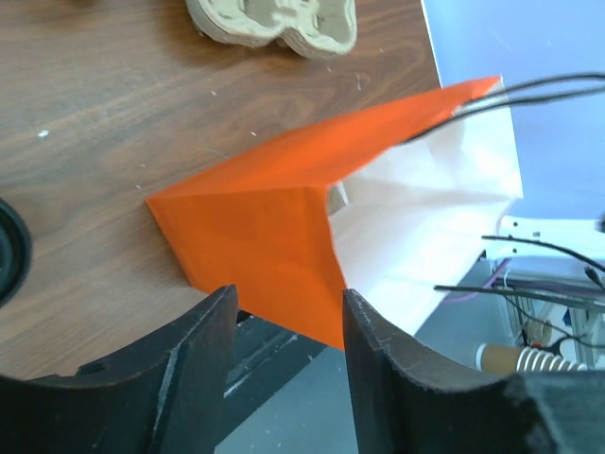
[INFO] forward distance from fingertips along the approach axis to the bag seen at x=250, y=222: 88 mm.
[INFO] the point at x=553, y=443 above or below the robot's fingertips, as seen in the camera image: Below.
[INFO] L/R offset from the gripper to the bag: 30 mm left.
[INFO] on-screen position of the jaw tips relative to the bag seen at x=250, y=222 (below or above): Below.
